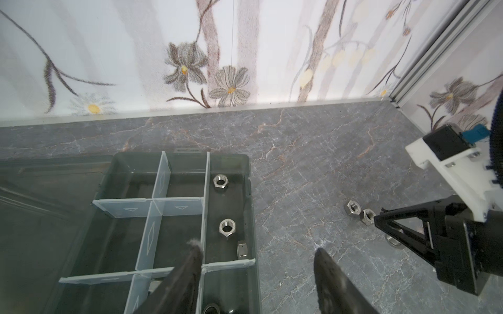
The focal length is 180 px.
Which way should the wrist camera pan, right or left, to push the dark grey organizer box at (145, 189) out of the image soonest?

right

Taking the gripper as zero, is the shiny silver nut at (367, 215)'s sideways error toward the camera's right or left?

right

